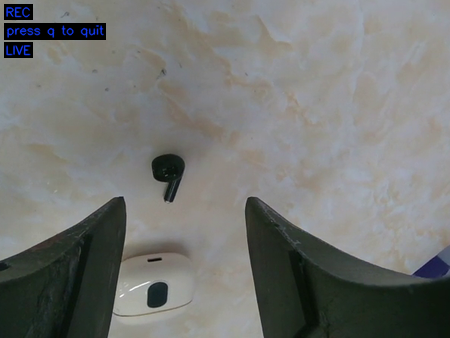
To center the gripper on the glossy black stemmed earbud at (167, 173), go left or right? Left.
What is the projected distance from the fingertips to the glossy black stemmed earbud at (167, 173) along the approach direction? Approximately 28 millimetres.
